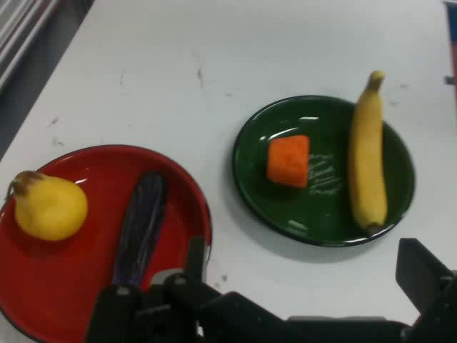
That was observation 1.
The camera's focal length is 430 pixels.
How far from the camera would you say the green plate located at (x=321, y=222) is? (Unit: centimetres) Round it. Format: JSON {"estimate_cm": 51}
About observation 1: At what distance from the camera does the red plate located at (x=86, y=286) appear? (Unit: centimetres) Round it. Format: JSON {"estimate_cm": 47}
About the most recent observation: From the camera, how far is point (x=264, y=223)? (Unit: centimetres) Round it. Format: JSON {"estimate_cm": 51}
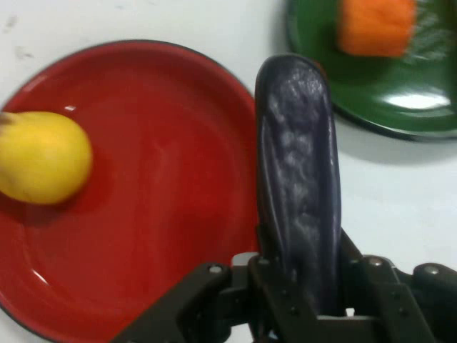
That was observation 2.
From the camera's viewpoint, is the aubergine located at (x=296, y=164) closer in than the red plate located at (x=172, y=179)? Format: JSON {"estimate": true}
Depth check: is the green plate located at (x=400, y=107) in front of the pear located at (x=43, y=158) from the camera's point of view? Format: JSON {"estimate": false}
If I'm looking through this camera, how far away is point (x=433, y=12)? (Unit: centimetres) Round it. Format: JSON {"estimate_cm": 37}
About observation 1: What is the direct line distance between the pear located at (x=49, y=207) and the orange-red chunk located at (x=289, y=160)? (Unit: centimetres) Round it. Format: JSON {"estimate_cm": 26}
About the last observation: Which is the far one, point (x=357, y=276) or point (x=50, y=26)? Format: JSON {"estimate": "point (x=50, y=26)"}
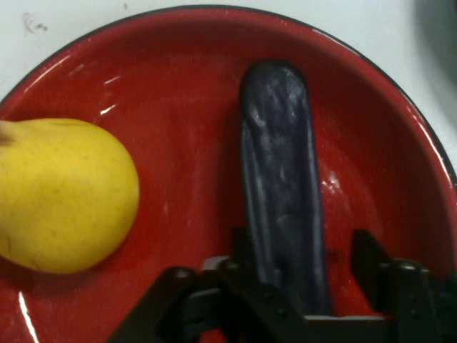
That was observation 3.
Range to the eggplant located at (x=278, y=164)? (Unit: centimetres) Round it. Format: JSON {"estimate_cm": 19}
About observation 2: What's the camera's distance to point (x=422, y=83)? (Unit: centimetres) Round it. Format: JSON {"estimate_cm": 35}
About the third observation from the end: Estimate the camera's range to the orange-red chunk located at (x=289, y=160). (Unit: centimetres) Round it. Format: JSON {"estimate_cm": 49}
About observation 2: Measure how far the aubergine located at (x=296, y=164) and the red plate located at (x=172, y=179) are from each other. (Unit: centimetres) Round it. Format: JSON {"estimate_cm": 20}
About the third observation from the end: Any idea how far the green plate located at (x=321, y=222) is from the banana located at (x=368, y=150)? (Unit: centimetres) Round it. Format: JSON {"estimate_cm": 10}
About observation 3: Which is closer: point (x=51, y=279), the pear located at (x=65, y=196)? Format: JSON {"estimate": "pear located at (x=65, y=196)"}
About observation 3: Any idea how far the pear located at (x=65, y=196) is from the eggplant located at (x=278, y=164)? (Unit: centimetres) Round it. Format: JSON {"estimate_cm": 9}
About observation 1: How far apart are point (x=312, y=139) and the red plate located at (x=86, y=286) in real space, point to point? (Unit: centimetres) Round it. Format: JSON {"estimate_cm": 33}
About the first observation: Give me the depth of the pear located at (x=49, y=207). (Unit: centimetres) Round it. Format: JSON {"estimate_cm": 45}
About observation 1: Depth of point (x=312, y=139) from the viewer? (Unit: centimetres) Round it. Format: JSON {"estimate_cm": 57}
